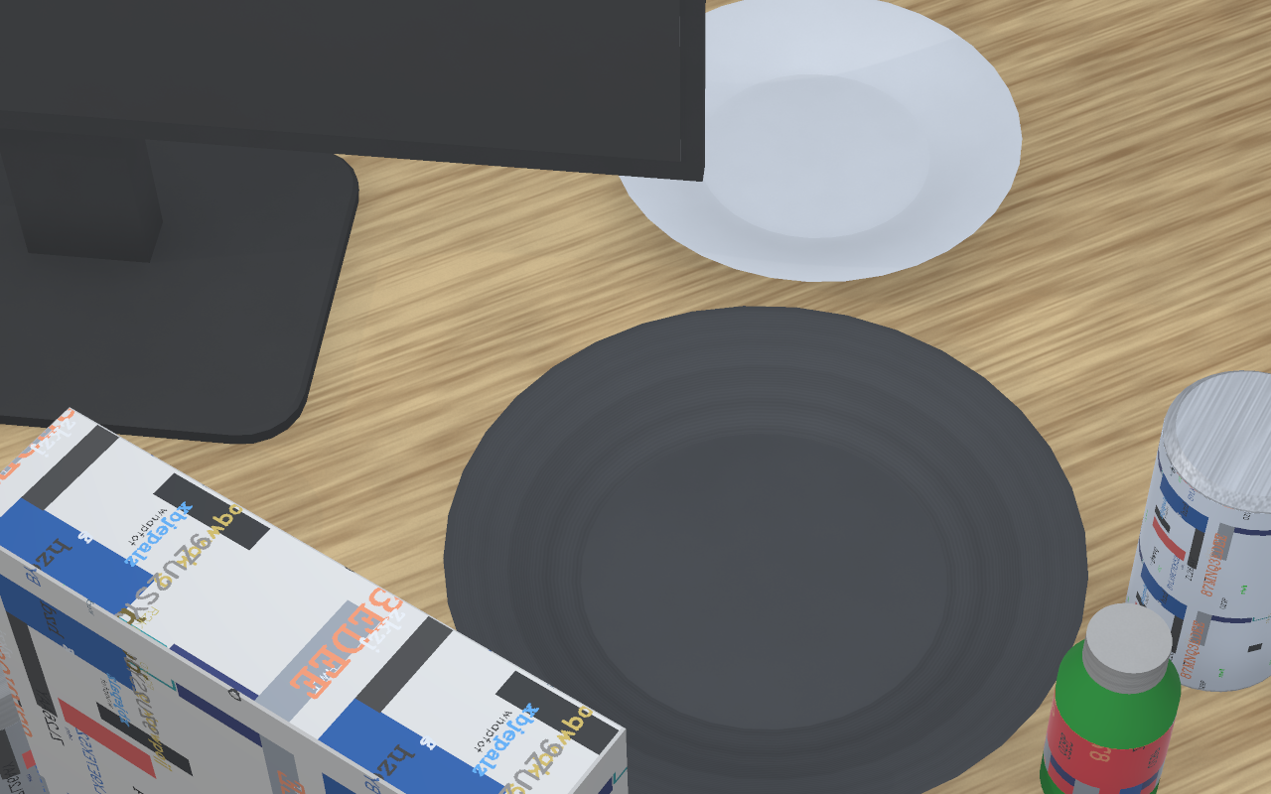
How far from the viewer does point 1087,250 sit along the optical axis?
1190 millimetres

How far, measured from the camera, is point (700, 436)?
1119 mm

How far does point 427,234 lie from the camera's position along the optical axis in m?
1.202

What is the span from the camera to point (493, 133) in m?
1.078

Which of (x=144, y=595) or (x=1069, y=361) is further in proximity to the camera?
(x=1069, y=361)

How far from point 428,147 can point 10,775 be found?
1.016ft

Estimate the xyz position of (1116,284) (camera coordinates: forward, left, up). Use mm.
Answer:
(1177, -211, 49)

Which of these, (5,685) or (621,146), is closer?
(5,685)

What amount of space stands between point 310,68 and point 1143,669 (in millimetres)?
401

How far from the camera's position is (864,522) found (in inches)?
42.90

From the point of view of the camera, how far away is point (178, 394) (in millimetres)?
1131

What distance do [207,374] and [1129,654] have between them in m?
0.419

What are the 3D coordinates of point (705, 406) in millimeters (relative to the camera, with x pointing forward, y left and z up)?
(1125, -29, -4)

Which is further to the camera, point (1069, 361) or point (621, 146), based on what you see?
point (1069, 361)

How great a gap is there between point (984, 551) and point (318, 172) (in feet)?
1.170

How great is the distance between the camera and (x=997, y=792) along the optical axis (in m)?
1.012

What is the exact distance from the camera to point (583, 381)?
1119 mm

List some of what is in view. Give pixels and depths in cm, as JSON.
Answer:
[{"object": "plate", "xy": [838, 142], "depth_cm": 123.0}]
